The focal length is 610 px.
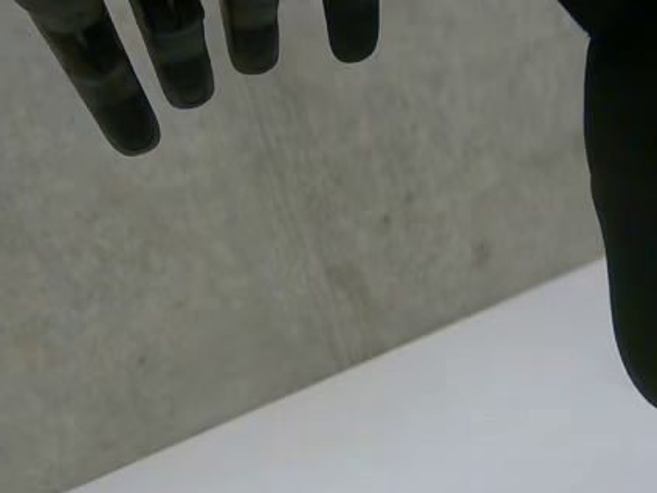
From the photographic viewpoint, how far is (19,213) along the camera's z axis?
60.0 cm

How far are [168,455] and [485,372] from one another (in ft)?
1.12

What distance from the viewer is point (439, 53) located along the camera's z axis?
0.72 metres

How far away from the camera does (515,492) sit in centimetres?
42.8

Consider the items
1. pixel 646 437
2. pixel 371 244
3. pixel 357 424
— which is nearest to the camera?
pixel 646 437

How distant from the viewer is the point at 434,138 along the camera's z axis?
0.73 metres

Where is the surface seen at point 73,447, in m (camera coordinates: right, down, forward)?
(-0.261, 0.206, 0.627)

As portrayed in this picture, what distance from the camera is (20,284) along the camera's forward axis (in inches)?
23.79

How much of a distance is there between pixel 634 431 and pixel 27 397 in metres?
0.56

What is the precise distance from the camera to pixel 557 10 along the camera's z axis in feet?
2.52

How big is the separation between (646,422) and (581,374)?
0.322ft

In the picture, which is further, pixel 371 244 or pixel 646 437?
pixel 371 244

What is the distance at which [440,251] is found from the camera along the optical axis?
74.1cm

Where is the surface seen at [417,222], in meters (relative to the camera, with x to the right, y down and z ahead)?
(0.107, -0.028, 0.729)

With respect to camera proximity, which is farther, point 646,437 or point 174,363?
point 174,363

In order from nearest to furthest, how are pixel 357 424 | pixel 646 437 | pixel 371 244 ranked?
pixel 646 437 < pixel 357 424 < pixel 371 244

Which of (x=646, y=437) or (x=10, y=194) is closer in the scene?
(x=646, y=437)

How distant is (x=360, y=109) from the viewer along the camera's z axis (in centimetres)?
69.6

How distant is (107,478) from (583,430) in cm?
47.0

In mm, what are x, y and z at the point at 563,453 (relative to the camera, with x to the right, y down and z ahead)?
(185, 163, 456)

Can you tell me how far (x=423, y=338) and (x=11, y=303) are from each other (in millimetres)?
443

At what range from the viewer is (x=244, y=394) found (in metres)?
0.68

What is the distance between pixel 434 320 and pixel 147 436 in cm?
35.5
